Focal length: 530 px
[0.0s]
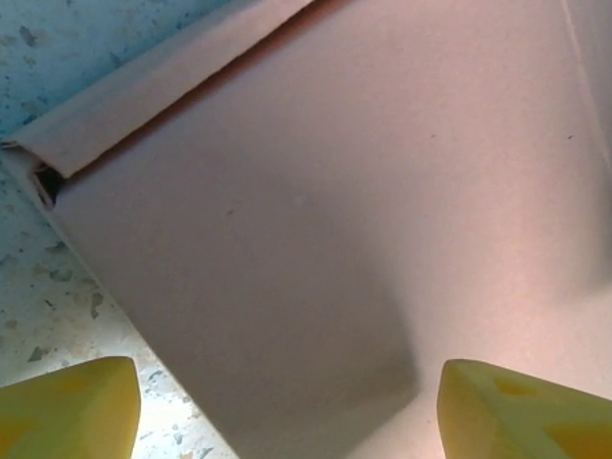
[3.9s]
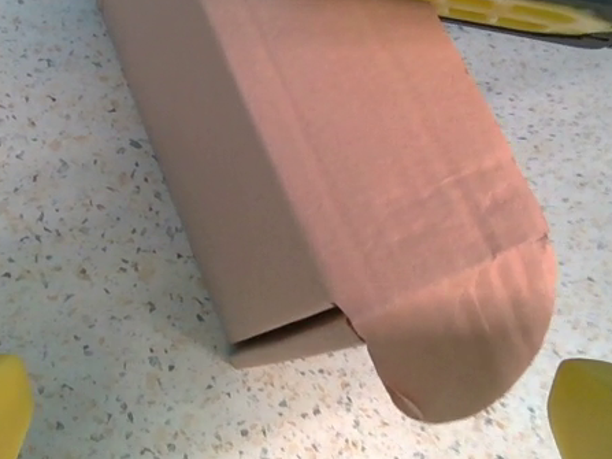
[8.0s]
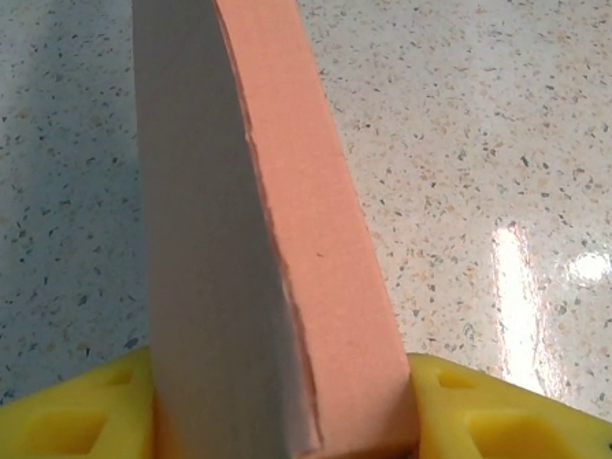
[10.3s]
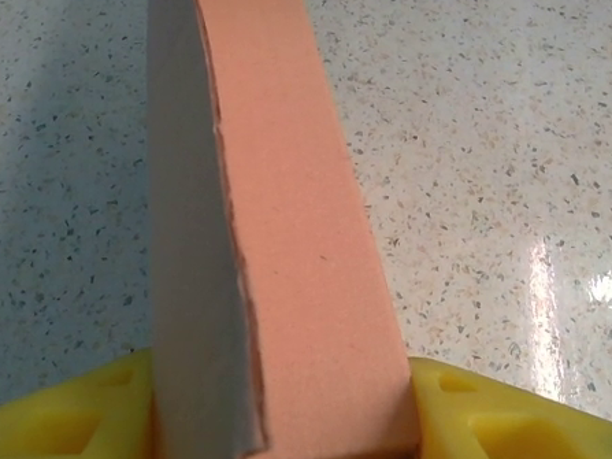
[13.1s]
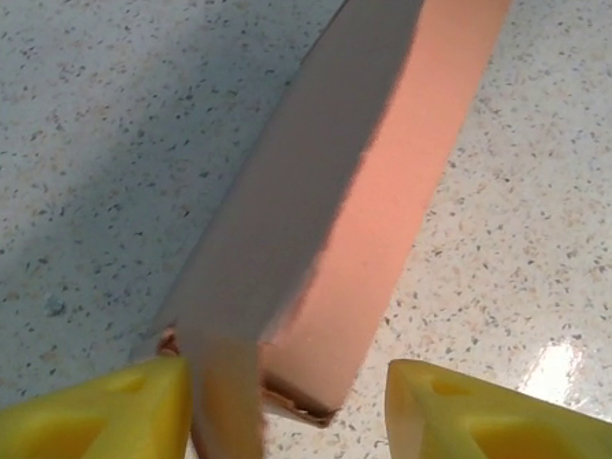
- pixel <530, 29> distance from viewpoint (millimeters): 294
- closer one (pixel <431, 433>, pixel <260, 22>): pixel <431, 433>
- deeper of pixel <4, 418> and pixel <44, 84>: pixel <44, 84>
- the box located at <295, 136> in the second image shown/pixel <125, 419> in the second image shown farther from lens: pixel <125, 419> in the second image shown
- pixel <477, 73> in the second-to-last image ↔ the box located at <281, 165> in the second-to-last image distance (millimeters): 199
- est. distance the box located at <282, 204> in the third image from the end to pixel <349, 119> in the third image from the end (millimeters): 164
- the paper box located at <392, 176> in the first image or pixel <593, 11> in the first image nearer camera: paper box located at <392, 176> in the first image
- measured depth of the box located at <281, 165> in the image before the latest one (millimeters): 98
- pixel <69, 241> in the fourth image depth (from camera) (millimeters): 217
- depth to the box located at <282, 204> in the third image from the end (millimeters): 93
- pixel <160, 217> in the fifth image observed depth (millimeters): 226
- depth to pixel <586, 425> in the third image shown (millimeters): 70
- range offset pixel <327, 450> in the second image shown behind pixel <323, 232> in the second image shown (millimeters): 95
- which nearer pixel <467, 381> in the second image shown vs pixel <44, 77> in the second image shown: pixel <467, 381> in the second image shown
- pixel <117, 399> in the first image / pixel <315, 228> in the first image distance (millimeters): 41
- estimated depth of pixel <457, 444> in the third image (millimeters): 65
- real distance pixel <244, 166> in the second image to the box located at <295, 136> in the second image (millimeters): 18
